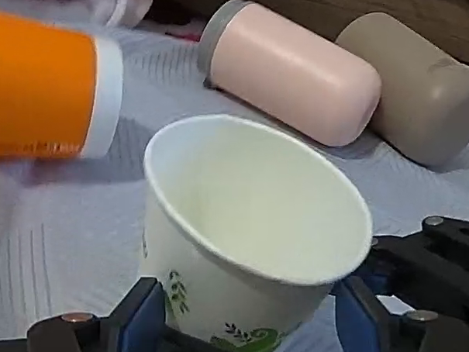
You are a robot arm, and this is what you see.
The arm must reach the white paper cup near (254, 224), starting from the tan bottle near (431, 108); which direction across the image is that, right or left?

left

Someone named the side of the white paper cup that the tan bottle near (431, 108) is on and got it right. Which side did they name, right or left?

right

